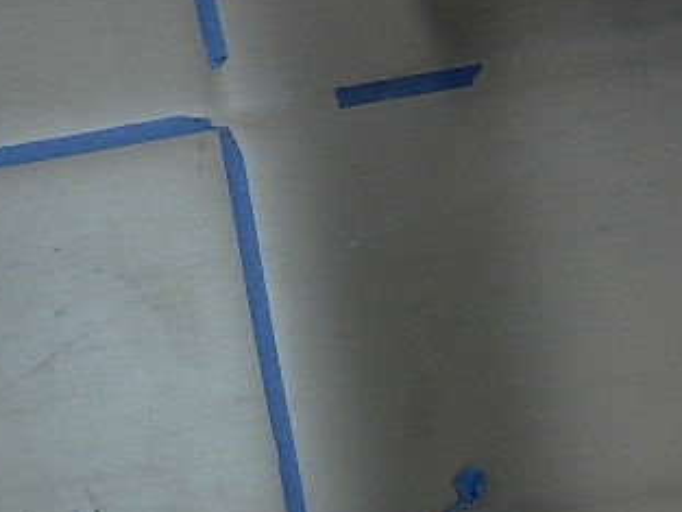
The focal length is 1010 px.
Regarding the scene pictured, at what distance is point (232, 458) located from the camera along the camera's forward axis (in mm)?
535

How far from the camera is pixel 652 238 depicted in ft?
1.709

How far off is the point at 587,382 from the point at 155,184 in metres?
0.245

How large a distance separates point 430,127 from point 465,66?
0.035m

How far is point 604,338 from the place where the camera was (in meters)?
0.531

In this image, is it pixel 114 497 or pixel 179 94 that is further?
pixel 114 497

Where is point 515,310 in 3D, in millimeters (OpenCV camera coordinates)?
(89, 28, 526)

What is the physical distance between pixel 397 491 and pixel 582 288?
0.143 metres

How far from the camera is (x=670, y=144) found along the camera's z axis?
511 millimetres

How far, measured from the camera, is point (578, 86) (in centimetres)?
50.3

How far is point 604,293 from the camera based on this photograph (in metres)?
0.526

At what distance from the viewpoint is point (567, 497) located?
0.548 m

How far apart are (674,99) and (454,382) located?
0.598 ft

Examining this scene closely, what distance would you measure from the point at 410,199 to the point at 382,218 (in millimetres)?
17

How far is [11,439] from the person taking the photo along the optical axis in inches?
20.78

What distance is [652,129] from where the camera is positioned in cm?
50.9

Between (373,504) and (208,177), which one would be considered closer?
(208,177)

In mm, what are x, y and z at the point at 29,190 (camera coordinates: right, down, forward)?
(-156, -33, 501)

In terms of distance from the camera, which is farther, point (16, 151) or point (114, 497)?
point (114, 497)

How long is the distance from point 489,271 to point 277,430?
137mm

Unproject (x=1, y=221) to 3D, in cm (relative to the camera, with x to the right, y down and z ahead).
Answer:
(-17.0, -1.8, 50.4)
